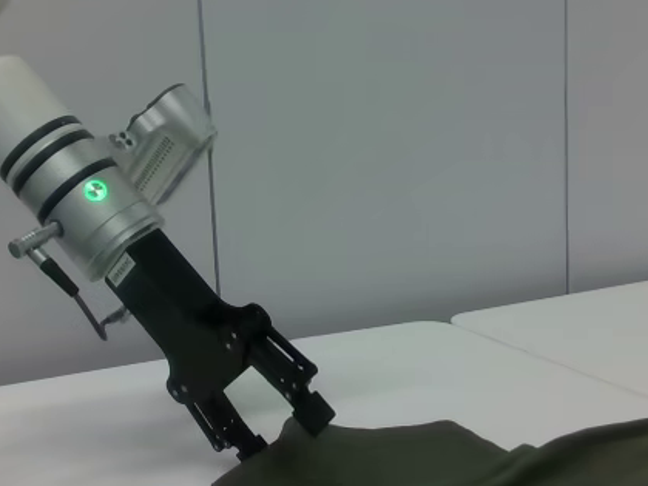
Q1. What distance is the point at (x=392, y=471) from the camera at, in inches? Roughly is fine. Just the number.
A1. 22

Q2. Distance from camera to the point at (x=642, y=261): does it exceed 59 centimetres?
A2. yes

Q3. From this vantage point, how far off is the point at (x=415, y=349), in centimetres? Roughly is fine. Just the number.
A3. 82

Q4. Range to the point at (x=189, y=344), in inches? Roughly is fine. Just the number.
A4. 22

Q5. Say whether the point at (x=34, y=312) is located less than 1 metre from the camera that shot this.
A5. yes

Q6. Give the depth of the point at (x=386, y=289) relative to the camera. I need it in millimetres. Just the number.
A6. 961

